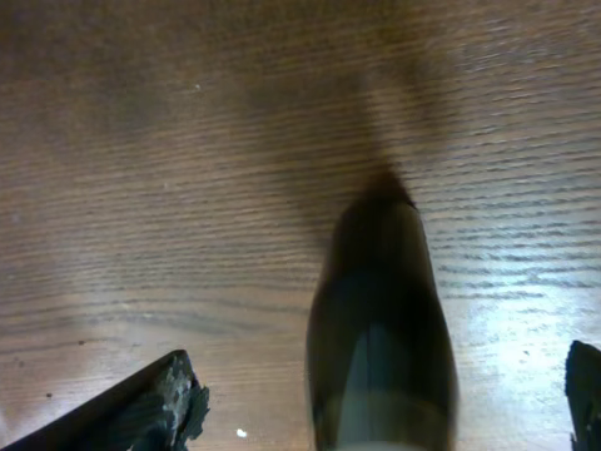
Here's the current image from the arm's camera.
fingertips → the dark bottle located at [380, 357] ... 2.1 centimetres.
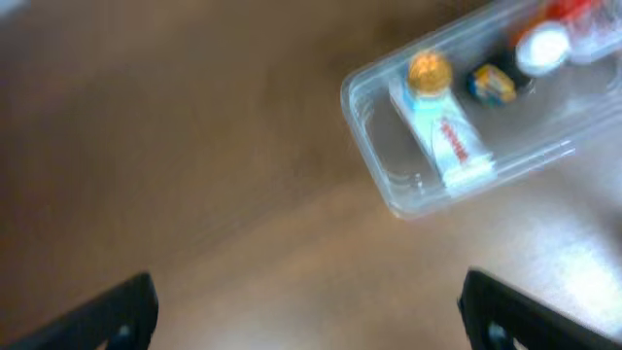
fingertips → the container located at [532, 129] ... 37.7 centimetres.
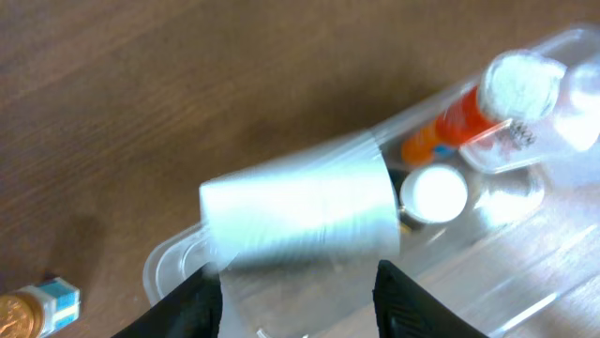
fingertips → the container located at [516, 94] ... 13.3 centimetres.
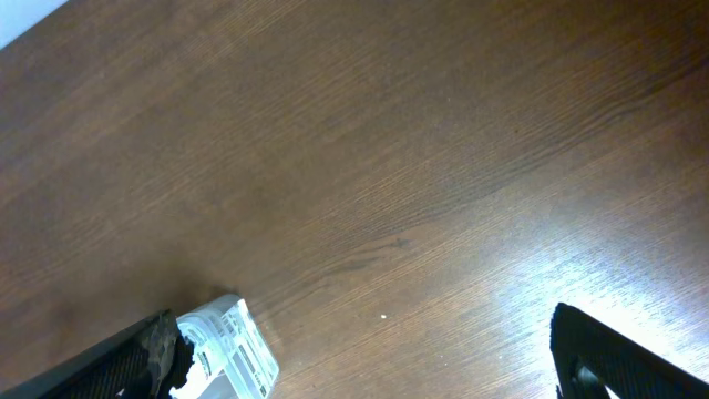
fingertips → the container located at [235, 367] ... 27.5 centimetres.
